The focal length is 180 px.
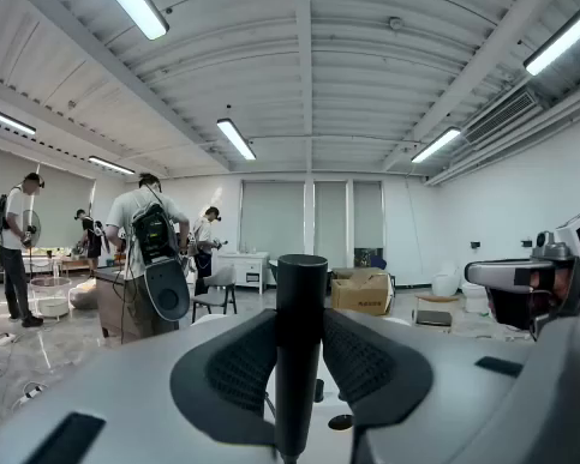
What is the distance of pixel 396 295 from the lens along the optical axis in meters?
3.362

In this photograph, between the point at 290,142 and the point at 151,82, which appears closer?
the point at 151,82

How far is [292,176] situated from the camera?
429.2cm

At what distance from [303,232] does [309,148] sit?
6.424 ft

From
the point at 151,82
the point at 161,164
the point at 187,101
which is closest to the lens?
the point at 151,82

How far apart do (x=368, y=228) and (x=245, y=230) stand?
2.963 metres

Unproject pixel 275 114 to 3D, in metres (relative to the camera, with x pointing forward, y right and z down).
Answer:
(2.352, -0.223, -1.717)

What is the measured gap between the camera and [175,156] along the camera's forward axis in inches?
142.33

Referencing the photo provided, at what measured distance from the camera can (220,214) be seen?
14.233 ft

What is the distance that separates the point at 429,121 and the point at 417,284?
3511 millimetres

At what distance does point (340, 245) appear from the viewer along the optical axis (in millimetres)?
4198

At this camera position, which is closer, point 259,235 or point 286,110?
point 286,110

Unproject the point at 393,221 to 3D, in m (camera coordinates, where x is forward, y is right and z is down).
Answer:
(3.902, 2.418, -0.232)

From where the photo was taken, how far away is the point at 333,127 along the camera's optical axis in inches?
103.47

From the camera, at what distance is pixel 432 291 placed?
3247 mm

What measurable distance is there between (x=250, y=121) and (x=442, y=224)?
188.30 inches

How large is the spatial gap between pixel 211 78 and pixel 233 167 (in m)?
2.631

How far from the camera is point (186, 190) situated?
14.619 ft

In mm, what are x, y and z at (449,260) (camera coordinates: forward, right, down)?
(3336, 3639, 719)

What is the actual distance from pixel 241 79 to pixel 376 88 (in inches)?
63.07

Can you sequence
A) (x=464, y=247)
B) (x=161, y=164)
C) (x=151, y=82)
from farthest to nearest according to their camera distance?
(x=161, y=164)
(x=464, y=247)
(x=151, y=82)

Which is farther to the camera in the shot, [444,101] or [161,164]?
[161,164]

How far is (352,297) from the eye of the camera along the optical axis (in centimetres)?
255.3
